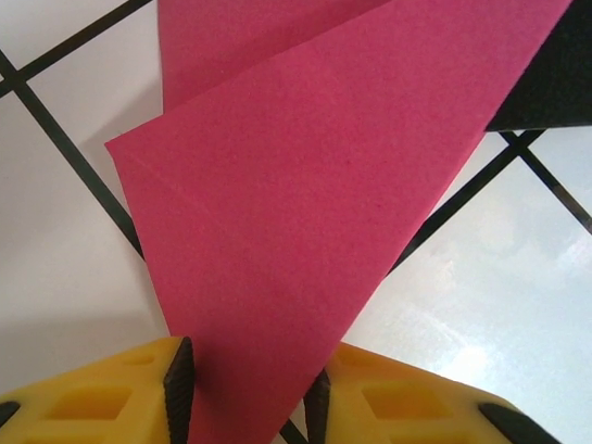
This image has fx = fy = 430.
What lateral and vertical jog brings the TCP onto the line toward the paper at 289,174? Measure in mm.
8 right, then 39 up
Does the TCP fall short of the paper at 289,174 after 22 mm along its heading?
no
